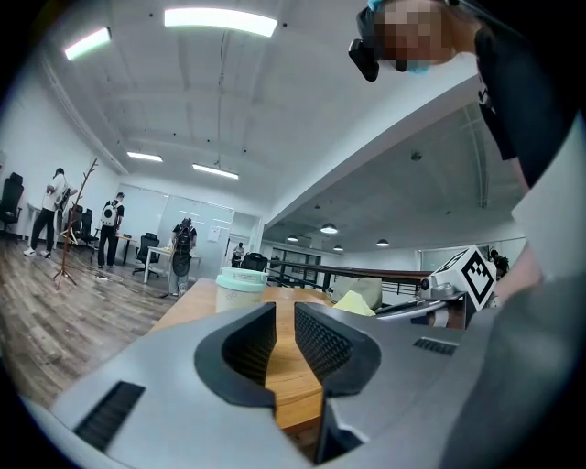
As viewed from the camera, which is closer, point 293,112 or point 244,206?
point 293,112

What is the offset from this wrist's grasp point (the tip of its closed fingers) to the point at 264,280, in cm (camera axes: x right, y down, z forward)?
(-5.6, 3.2, 13.5)

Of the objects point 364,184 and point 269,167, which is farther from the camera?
point 269,167

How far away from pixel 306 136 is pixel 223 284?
11.098 ft

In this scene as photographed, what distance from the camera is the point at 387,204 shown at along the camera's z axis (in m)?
3.745

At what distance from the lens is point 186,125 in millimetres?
2461

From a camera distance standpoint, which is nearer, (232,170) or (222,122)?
(222,122)

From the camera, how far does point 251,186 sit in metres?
4.562

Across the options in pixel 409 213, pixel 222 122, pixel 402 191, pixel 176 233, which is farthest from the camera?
pixel 409 213

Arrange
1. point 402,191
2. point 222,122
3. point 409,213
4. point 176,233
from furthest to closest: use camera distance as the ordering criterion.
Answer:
1. point 409,213
2. point 402,191
3. point 222,122
4. point 176,233

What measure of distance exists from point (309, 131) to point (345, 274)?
2950 mm

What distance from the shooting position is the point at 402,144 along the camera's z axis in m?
1.871

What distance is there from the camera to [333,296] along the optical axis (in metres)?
0.839

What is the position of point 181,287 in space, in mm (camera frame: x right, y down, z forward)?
(-2068, 1008, 2133)

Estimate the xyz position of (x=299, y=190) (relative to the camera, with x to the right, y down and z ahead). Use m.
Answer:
(0.175, -0.821, 2.478)

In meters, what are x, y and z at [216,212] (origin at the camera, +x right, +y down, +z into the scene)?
(-2.339, -0.679, 4.042)

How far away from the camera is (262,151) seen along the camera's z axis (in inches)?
130.99

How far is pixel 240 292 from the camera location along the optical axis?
212mm

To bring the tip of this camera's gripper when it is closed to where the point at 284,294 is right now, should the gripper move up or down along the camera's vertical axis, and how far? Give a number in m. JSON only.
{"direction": "down", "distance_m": 0.366}

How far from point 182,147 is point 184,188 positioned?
126.9cm

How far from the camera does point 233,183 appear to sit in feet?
14.275

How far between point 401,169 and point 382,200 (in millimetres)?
1289

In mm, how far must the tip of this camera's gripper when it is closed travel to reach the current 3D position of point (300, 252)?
6331

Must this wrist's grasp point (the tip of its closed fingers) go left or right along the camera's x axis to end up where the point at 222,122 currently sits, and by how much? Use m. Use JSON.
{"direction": "left", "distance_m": 1.595}

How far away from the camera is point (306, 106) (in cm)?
205.1

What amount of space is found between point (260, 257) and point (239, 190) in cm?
276.0

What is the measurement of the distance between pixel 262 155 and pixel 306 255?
4.552 meters
